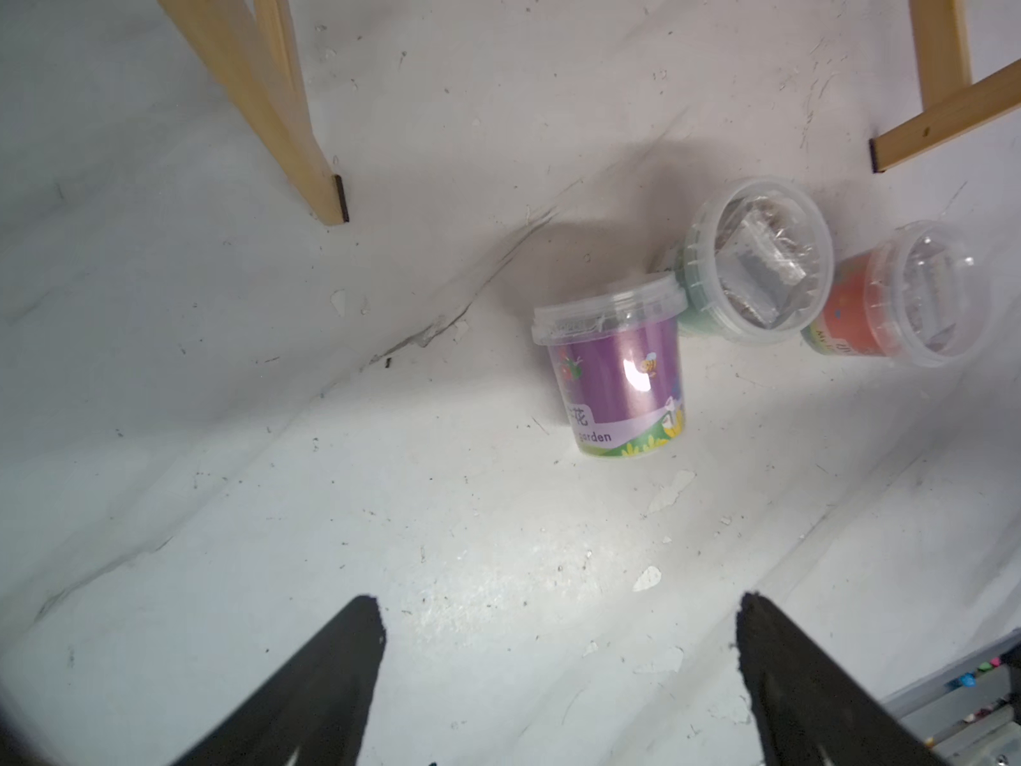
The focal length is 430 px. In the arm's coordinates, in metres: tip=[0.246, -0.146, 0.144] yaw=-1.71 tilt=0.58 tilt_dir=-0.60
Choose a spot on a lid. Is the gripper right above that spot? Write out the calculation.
Lid: at (645, 299)
Going straight down, the gripper lands at: (495, 497)
Offset right in the picture ~ 0.052 m
Offset up in the picture ~ 0.083 m
Picture right, in the arm's axes = (cos(yaw), sin(yaw)) = (cos(-1.71), sin(-1.71)) = (-0.139, -0.990)
Picture up, in the arm's axes = (-sin(yaw), cos(yaw)) = (0.990, -0.139)
Move = offset right * picture right + offset up * picture up = 0.052 * (-0.139, -0.990) + 0.083 * (0.990, -0.139) = (0.075, -0.063) m
Goal = tip + move = (0.246, -0.146) + (0.075, -0.063) = (0.321, -0.209) m
Length of the move = sqrt(0.075**2 + (-0.063)**2) = 0.098 m
Lined up (within 0.02 m)? 0.098 >= 0.02, so no
